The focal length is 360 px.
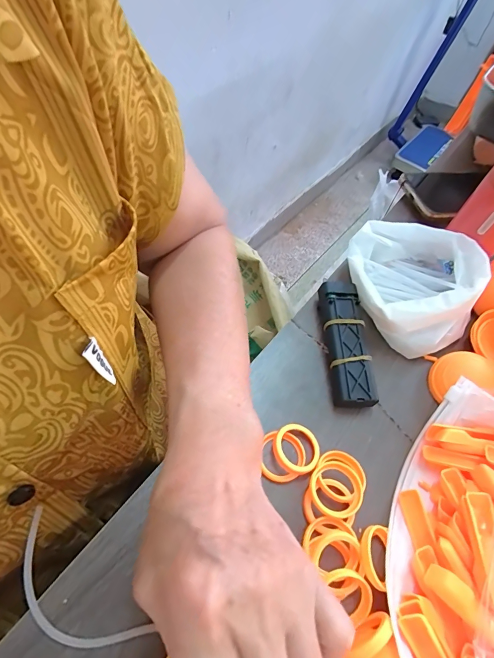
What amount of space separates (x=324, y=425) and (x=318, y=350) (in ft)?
0.209

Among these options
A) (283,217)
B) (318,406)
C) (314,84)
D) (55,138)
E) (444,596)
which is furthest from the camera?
(283,217)

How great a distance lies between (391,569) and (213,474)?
139 millimetres

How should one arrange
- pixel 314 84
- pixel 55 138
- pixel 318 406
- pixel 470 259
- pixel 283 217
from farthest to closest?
pixel 283 217 → pixel 314 84 → pixel 470 259 → pixel 318 406 → pixel 55 138

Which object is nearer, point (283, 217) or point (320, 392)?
point (320, 392)

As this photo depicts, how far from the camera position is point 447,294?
298mm

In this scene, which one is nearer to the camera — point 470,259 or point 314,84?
point 470,259

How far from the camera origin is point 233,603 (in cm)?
12.5

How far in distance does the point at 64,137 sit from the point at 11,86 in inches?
0.98

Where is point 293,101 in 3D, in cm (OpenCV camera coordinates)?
(11.1, -54.3, 86.9)

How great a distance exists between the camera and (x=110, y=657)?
0.624ft

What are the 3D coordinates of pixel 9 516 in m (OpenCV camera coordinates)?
(-0.126, 0.100, 0.190)

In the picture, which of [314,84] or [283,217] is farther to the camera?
[283,217]

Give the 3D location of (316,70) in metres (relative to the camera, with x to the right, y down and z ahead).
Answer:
(0.142, -0.527, 0.745)

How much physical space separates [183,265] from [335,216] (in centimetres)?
146.4

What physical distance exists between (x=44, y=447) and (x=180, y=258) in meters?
0.146

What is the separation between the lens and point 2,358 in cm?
14.8

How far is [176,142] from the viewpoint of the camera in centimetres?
22.1

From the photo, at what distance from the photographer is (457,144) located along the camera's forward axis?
0.549 metres

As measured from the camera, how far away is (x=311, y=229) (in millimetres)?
1517

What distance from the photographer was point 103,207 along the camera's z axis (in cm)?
18.7

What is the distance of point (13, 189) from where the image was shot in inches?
5.37
